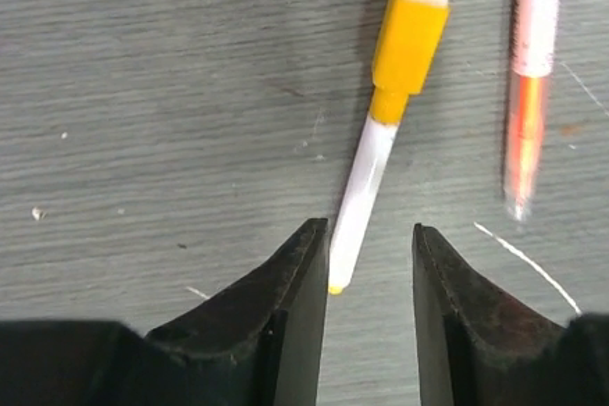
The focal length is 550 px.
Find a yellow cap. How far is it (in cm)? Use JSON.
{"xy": [413, 24], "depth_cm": 12.7}
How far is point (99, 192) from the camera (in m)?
0.167
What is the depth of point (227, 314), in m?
0.083
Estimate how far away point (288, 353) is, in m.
0.079
